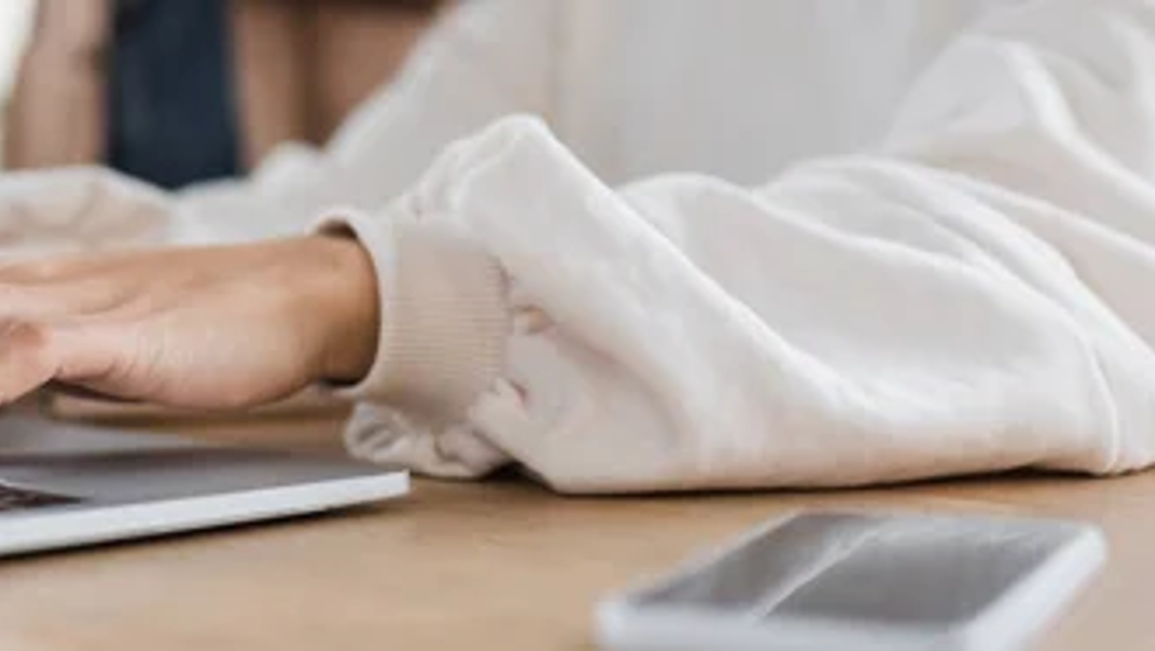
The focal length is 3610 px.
How broad is the ribbed cuff at [428, 316]? Answer in mm. Roughly is fine. Just the number. 69
please estimate depth for the phone screen
Answer in mm. Roughly is fine. Just the number. 911
From this vantage point, how far off is the ribbed cuff at [428, 316]? Answer in mm. Roughly is fine. Just the number. 1202
Judging from the image, how far is the ribbed cuff at [428, 316] from the phone screen at [869, 568]? Answer in mm. Roughly is fine. Just the number. 311
